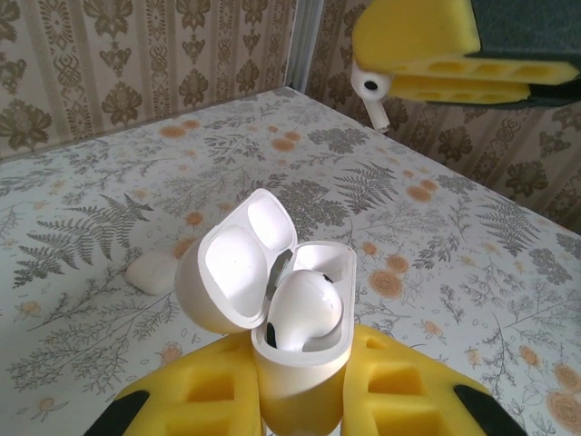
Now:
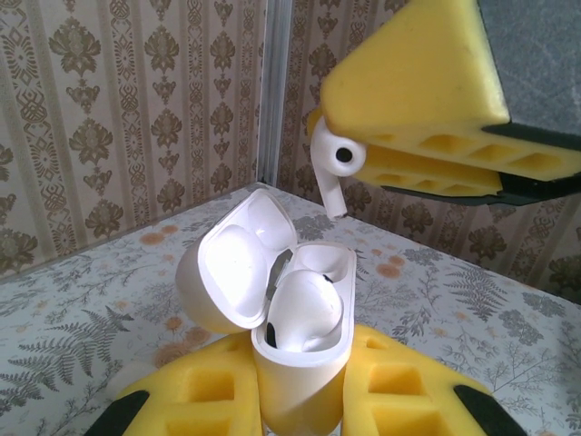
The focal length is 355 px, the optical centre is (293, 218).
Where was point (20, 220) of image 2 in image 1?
[32, 92]
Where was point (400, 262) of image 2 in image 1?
[432, 187]
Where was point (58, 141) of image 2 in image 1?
[71, 2]
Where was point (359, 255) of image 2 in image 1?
[389, 175]
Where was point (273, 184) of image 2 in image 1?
[302, 91]
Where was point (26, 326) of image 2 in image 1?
[44, 204]
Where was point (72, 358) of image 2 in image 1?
[91, 240]
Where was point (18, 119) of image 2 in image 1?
out of view
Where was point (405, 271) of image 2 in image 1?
[436, 196]
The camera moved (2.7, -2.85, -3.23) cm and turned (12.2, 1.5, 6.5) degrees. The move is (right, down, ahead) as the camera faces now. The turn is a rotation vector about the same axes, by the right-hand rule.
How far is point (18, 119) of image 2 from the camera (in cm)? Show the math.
Same point in image 1: out of view, so can't triangulate
Estimated depth ≈ 46.5 cm
